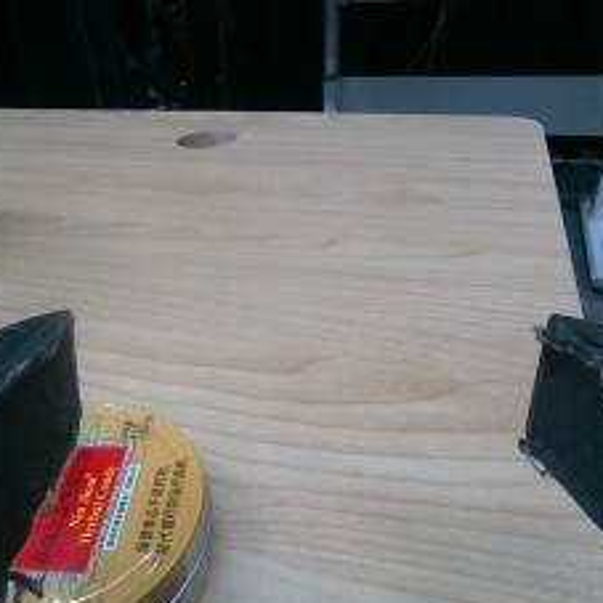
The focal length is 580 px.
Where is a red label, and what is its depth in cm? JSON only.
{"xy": [57, 551], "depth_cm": 12.6}
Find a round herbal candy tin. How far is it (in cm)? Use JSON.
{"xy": [107, 564], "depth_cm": 12.2}
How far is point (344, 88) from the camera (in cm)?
150.5
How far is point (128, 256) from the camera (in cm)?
29.7
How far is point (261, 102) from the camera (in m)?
1.904
